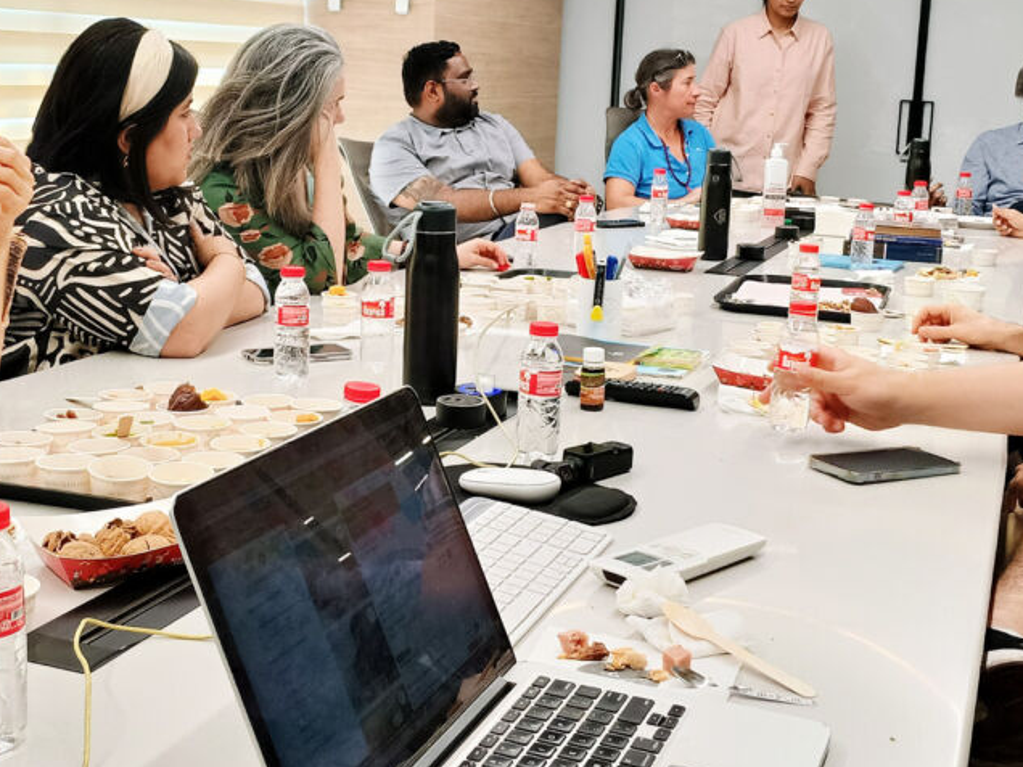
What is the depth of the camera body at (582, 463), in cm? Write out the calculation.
Edges: (531, 467), (631, 446)
Actual size ≈ 12.7 cm
Size in pixels = √((631 − 531)² + (467 − 446)²) = 102 px
Focal length ≈ 1210 px
Depth = focal length × actual size ÷ size in pixels = 1210 × 12.7 ÷ 102 = 150.7 cm
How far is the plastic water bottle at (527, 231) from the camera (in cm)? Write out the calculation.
Edges: (529, 203), (524, 267)
Actual size ≈ 15.6 cm
Size in pixels = √((529 − 524)² + (267 − 203)²) = 64 px
Depth = focal length × actual size ÷ size in pixels = 1210 × 15.6 ÷ 64 = 294.9 cm
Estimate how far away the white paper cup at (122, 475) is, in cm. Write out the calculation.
Edges: (88, 478), (150, 478)
Actual size ≈ 6.7 cm
Size in pixels = 150 − 88 = 62 px
Depth = focal length × actual size ÷ size in pixels = 1210 × 6.7 ÷ 62 = 130.8 cm
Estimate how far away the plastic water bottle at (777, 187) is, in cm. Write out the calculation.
Edges: (778, 143), (770, 231)
Actual size ≈ 30.3 cm
Size in pixels = √((778 − 770)² + (231 − 143)²) = 88 px
Depth = focal length × actual size ÷ size in pixels = 1210 × 30.3 ÷ 88 = 416.6 cm
